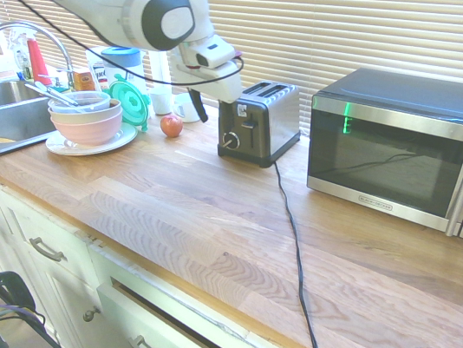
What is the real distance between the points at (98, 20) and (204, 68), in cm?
19.1
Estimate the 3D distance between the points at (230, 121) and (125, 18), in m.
0.291
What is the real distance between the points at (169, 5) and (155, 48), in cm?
7.1
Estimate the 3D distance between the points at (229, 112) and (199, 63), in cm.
12.9
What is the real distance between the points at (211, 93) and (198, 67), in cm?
5.9
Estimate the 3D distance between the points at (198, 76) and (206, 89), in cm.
3.0
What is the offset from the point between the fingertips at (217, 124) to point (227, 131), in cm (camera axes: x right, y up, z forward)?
3.0, -2.0, -3.5
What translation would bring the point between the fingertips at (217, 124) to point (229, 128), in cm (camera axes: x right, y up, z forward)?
3.4, -1.5, -3.5
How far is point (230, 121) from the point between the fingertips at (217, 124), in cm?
6.0
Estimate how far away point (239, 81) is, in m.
0.686
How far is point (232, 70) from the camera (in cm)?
67.0
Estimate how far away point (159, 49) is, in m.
0.578
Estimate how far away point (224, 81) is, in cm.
66.2
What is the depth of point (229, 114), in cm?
76.0
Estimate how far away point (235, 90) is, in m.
0.685
